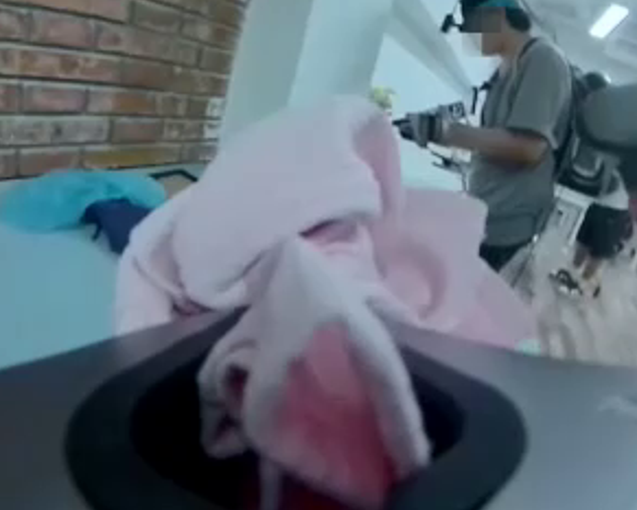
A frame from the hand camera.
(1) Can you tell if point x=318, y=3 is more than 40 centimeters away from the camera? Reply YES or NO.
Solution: YES.
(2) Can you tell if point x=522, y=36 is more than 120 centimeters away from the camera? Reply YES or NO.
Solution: NO.
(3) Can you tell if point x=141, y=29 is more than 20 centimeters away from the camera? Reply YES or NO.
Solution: YES.
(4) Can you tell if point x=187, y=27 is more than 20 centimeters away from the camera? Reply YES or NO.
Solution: YES.
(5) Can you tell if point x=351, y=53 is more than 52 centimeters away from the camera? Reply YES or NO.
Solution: YES.
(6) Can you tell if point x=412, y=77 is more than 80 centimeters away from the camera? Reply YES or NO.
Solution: YES.
